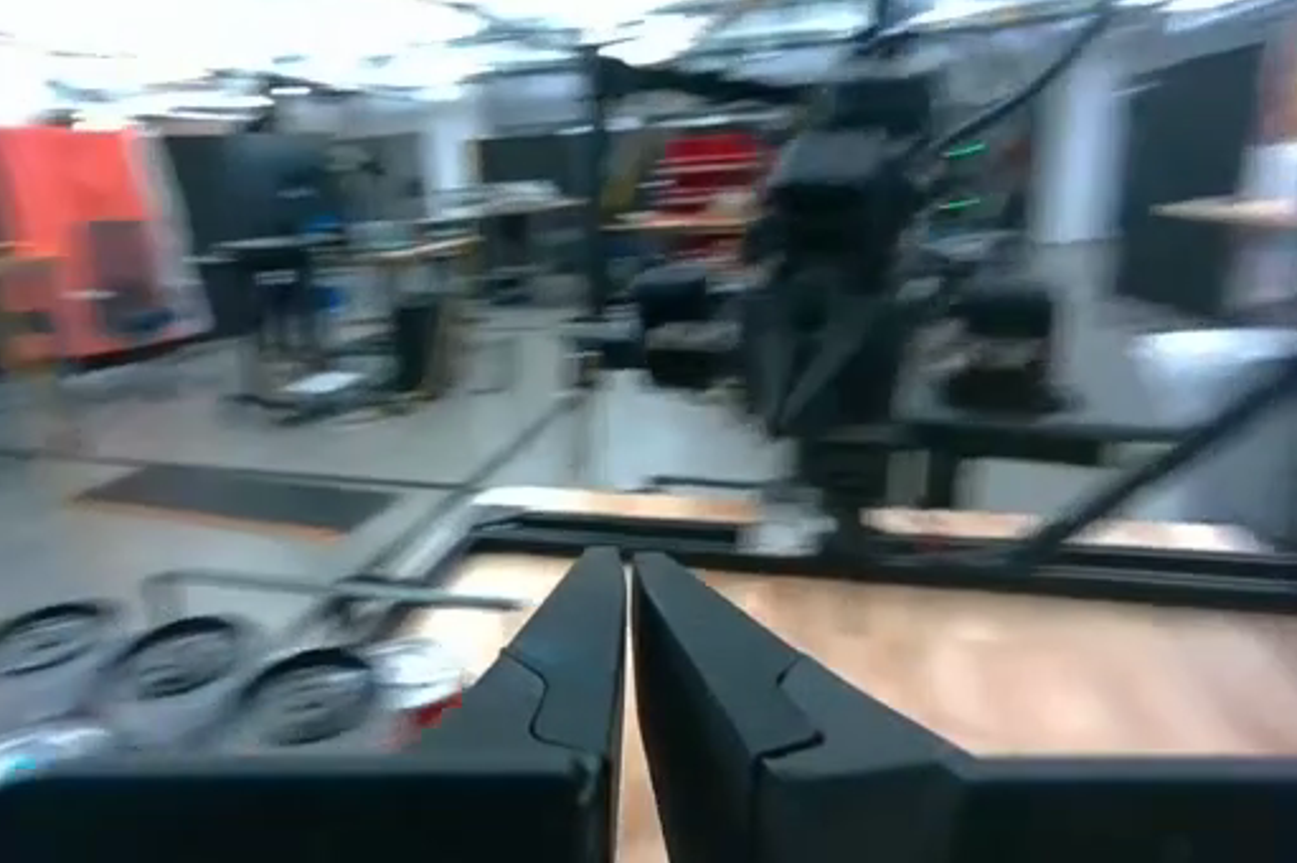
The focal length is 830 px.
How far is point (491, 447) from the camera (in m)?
4.027
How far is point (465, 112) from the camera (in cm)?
499.8
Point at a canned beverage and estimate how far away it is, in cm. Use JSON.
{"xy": [173, 673], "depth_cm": 29.3}
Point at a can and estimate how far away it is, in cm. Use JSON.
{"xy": [417, 663], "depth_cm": 34.6}
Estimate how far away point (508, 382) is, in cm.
520.3
